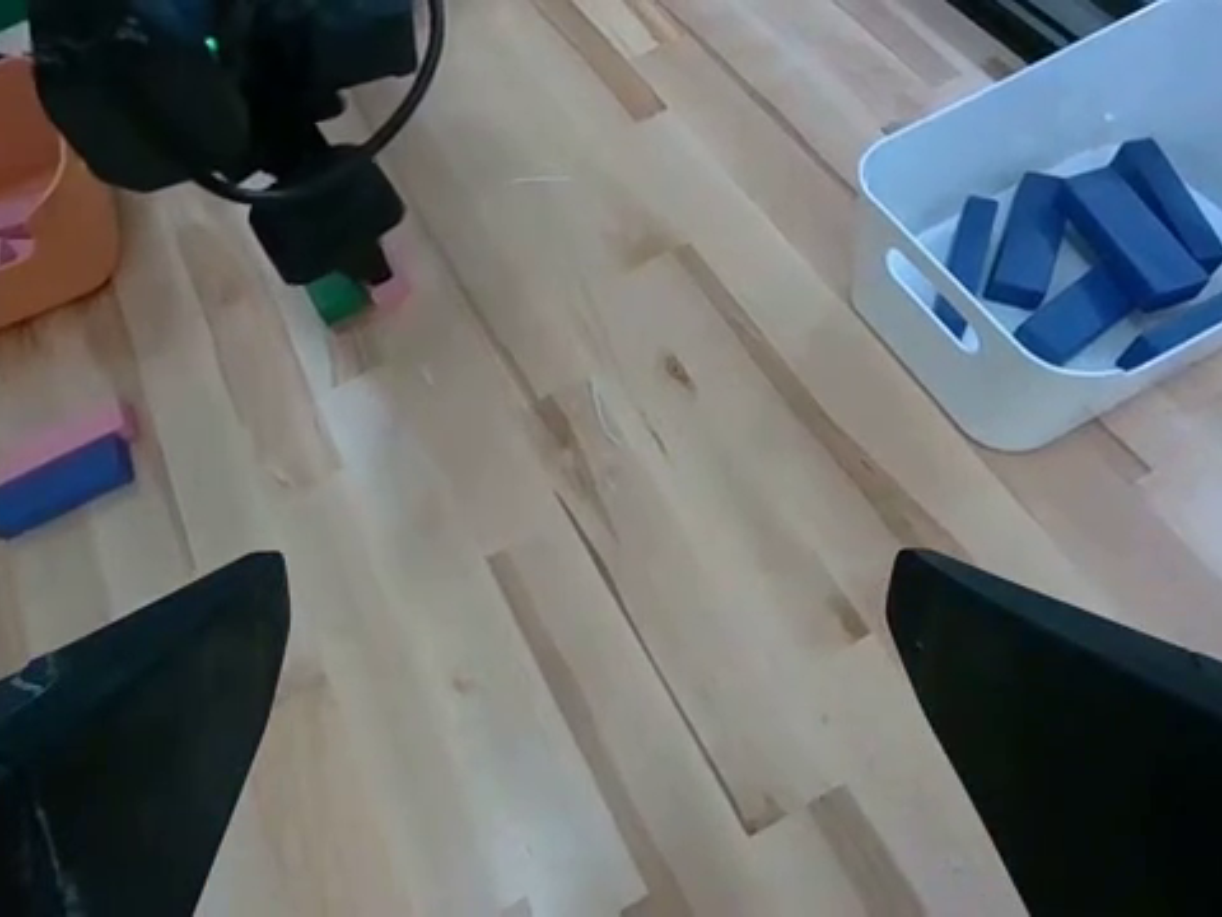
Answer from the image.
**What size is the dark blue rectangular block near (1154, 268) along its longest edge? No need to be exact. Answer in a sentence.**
A ruler laid along the dark blue rectangular block near (1154, 268) would read about 8 centimeters.

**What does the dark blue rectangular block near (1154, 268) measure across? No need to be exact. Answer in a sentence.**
The real-world width of the dark blue rectangular block near (1154, 268) is close to 3 centimeters.

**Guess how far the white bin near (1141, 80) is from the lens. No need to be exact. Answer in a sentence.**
The depth at the white bin near (1141, 80) is 39 centimeters.

